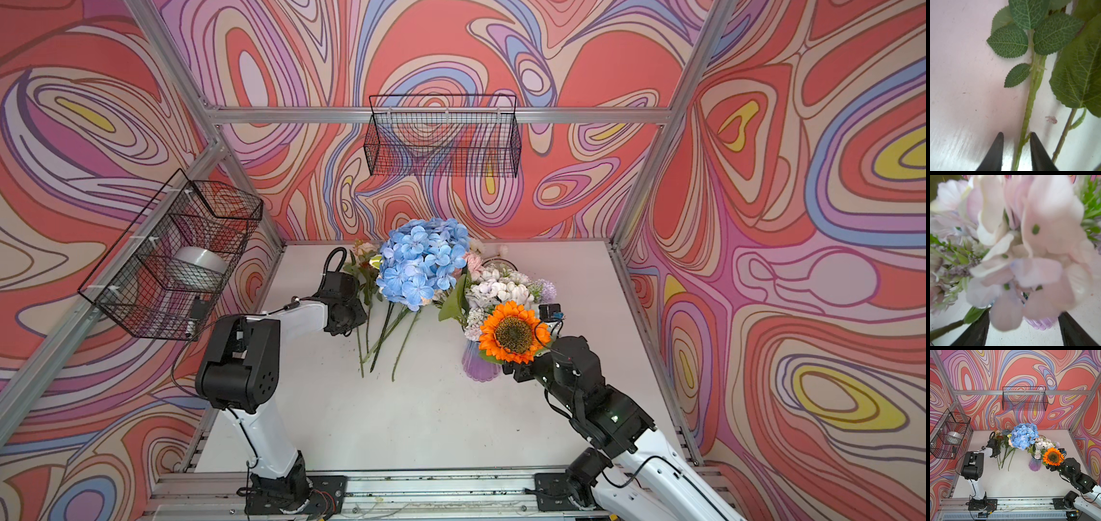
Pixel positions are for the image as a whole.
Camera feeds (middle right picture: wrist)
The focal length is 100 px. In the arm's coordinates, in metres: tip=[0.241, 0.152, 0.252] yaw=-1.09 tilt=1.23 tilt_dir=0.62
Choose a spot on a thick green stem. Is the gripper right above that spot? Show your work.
Thick green stem: at (937, 331)
Spot straight below the gripper: (1055, 338)
Offset right in the picture ≈ -0.046 m
Offset up in the picture ≈ -0.015 m, after correcting for the viewing angle (in raw pixels, the point is above the landing spot)
Picture right, in the arm's axes = (cos(yaw), sin(yaw)) = (cos(-1.09), sin(-1.09)) = (0.462, -0.887)
Picture up, in the arm's axes = (-sin(yaw), cos(yaw)) = (0.887, 0.462)
Move = offset right × picture right + offset up × picture up = -0.046 × (0.462, -0.887) + (-0.015) × (0.887, 0.462) = (-0.035, 0.034) m
New position = tip + move = (0.241, 0.152) + (-0.035, 0.034) = (0.206, 0.186) m
Distance to move = √((-0.035)² + 0.034²) = 0.049 m
Lined up (within 0.02 m)? 0.049 ≥ 0.02, so no
